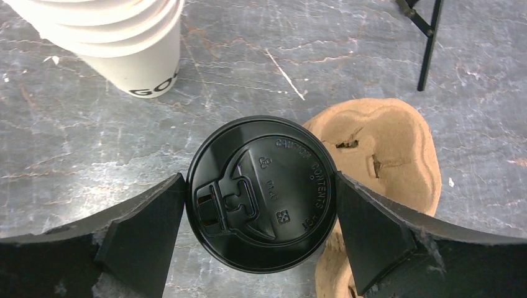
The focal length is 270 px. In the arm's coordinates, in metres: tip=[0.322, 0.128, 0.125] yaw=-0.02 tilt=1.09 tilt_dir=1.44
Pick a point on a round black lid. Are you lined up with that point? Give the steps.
Round black lid: at (262, 205)
Where the gripper would land, going straight down: (259, 180)
Error right in the picture ≈ 0.000 m
Error up in the picture ≈ -0.013 m
Picture right, in the arm's axes = (cos(yaw), sin(yaw)) = (cos(-0.02), sin(-0.02)) = (1.000, -0.020)
Picture up, in the arm's axes = (-sin(yaw), cos(yaw)) = (0.020, 1.000)
Move = error right × picture right + error up × picture up = 0.000 × (1.000, -0.020) + (-0.013) × (0.020, 1.000) = (0.000, -0.013) m
New position = tip + move = (0.322, 0.128) + (0.000, -0.013) = (0.322, 0.115) m
Distance to move = √(0.000² + (-0.013)²) = 0.013 m
Lined up (within 0.02 m)? 0.013 < 0.02, so yes
